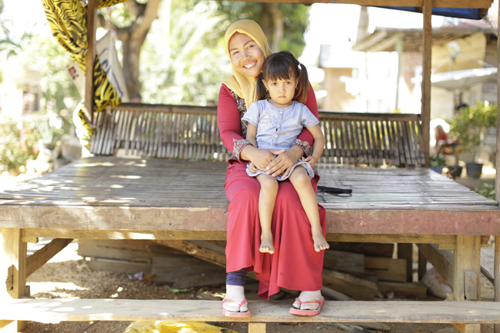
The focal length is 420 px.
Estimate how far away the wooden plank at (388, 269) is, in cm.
379.1
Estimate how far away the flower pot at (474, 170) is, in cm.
712.9
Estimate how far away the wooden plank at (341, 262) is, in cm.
358.0
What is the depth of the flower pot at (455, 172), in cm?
664.1
